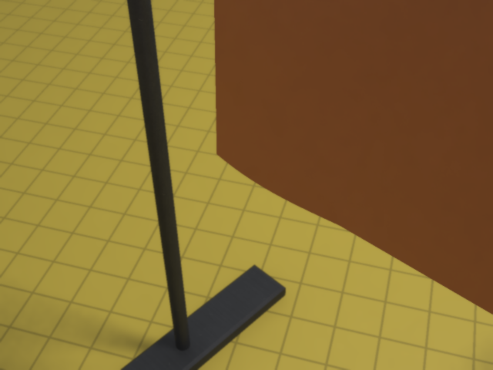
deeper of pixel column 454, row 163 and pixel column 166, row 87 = Pixel column 166, row 87.
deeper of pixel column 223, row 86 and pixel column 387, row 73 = Pixel column 223, row 86.
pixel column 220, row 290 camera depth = 17 inches.
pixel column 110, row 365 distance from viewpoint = 16 inches.
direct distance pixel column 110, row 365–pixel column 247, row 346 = 3 inches.
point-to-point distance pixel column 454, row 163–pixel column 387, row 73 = 1 inch.
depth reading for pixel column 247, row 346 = 16 inches.
